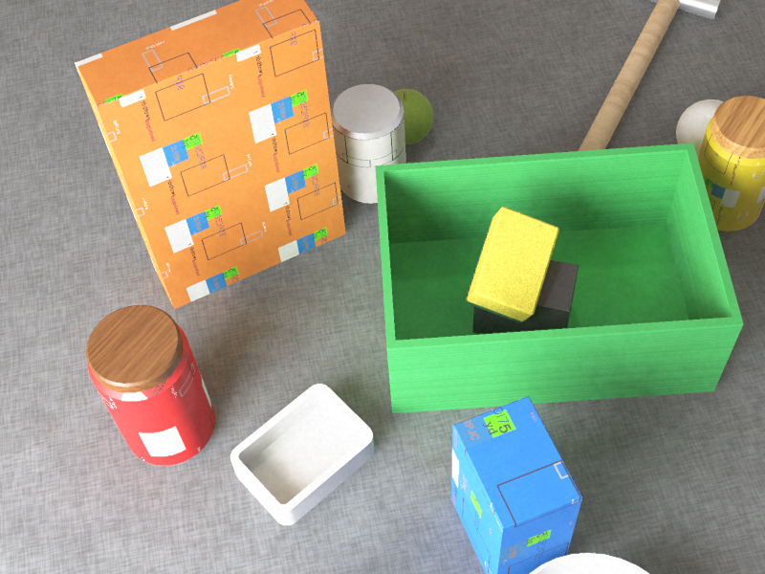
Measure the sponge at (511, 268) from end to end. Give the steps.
Physical size ~ 9.3 cm
Edges: (496, 314), (528, 217)
Apparent size = sqrt((528 - 496)**2 + (314 - 217)**2) = 102 px
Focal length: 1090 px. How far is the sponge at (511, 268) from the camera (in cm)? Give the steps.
Depth = focal length * physical size / apparent size = 1090 * 9.3 / 102 = 99.4 cm
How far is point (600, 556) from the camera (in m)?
0.884
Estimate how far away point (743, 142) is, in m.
1.015
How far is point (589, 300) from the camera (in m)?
1.076
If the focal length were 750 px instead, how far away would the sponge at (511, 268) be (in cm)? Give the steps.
Depth = focal length * physical size / apparent size = 750 * 9.3 / 102 = 68.4 cm
